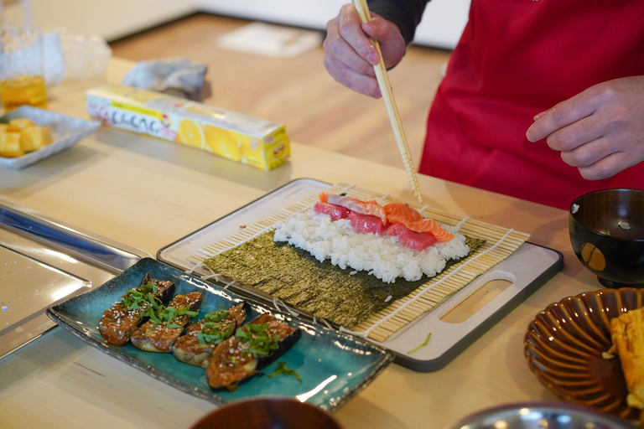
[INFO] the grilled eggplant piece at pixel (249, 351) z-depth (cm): 81.7
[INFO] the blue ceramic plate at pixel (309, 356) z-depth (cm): 82.7
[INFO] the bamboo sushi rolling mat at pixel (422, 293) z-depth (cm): 91.7
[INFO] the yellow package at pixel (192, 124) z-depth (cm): 124.4
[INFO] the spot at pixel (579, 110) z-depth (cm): 92.9
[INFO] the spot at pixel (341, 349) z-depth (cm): 82.0
